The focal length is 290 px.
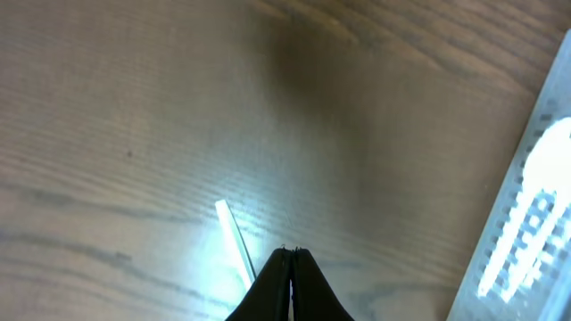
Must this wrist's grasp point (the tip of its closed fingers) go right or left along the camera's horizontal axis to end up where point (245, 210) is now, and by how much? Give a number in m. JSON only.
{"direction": "left", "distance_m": 0.036}

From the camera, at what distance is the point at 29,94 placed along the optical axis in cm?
22.8

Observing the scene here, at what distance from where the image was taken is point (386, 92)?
0.241 meters

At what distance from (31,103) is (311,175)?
0.234 metres

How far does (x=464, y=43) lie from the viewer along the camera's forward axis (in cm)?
23.8

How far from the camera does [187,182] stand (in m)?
0.245

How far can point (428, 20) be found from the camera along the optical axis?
23.4 cm

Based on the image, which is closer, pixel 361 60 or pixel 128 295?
pixel 361 60

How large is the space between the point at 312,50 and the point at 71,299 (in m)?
0.301

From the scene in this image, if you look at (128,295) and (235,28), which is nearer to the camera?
(235,28)

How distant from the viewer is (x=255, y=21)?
0.228 metres

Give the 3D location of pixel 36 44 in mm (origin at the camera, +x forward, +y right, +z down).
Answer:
(223, -196, -91)

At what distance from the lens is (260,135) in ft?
0.793

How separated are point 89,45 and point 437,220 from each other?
1.072 ft

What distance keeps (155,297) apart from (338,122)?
0.224 meters

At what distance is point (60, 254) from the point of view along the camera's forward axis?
24.9 cm

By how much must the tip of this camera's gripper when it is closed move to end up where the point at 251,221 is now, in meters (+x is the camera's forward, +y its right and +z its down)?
(0.157, -0.031, 0.019)

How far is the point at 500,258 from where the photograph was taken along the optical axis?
0.781ft

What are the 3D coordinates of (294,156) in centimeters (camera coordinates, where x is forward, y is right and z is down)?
(24.6, 0.5, -0.4)

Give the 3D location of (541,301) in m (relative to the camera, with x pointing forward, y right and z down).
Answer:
(0.193, 0.170, 0.095)

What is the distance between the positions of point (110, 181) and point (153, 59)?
0.107 metres

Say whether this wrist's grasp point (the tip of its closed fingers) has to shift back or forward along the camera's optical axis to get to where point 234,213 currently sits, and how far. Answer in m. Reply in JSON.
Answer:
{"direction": "forward", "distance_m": 0.155}

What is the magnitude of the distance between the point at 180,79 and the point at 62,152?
115 millimetres

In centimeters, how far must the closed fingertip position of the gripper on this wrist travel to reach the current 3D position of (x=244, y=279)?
18.4
